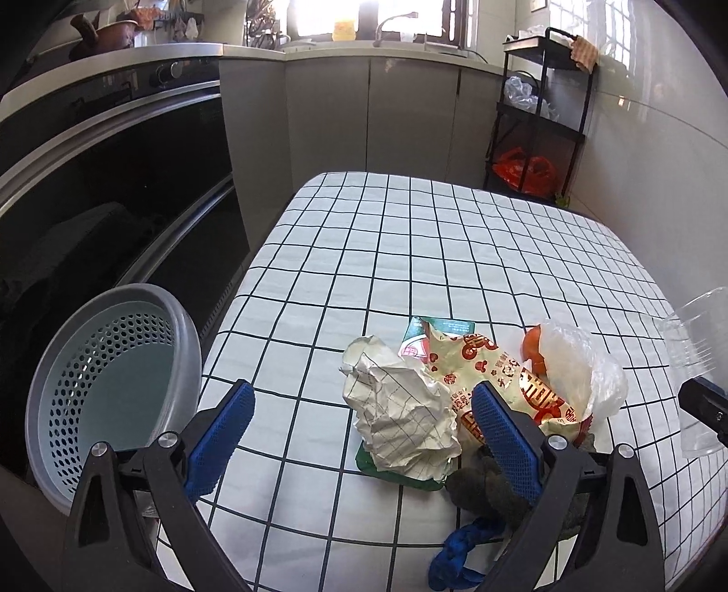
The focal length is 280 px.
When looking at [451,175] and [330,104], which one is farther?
[451,175]

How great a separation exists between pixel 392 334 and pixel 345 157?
1.099 m

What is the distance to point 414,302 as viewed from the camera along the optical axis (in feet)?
0.863

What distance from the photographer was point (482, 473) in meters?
0.125

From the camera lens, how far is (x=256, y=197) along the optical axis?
0.883 meters

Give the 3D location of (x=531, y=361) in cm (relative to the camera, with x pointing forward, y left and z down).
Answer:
(20.0, -13.9, 4.6)

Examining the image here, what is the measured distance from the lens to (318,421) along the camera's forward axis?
179 mm

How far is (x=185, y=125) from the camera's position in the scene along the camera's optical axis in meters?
0.433

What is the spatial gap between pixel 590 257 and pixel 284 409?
19.22 inches

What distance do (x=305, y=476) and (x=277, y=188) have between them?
1128mm

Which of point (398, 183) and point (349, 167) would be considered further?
point (349, 167)

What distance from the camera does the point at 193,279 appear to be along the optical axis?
59.9cm

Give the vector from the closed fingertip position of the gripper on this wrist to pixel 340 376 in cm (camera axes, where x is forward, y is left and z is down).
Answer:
(7.6, 1.8, 1.9)

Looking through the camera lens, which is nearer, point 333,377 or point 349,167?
point 333,377

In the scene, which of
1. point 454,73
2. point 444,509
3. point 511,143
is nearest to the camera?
point 444,509

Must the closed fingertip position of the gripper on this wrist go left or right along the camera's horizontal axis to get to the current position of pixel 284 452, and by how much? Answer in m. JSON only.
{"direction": "left", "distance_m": 0.053}

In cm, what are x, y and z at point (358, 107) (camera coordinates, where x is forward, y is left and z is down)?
(93.1, 2.4, -80.3)

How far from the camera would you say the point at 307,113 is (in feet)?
3.149

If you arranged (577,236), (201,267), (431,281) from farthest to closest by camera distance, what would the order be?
1. (201,267)
2. (577,236)
3. (431,281)

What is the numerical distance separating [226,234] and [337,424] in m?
0.737

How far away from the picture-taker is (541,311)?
0.843ft

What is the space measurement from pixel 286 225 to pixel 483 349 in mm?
307

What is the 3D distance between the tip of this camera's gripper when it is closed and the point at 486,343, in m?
0.068

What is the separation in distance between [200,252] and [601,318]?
0.813 metres

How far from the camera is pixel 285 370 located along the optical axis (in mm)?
206

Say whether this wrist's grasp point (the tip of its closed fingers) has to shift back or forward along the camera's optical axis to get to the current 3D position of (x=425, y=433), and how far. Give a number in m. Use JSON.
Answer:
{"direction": "back", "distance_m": 0.026}

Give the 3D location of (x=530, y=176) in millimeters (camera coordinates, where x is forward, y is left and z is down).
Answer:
(714, -535, -415)
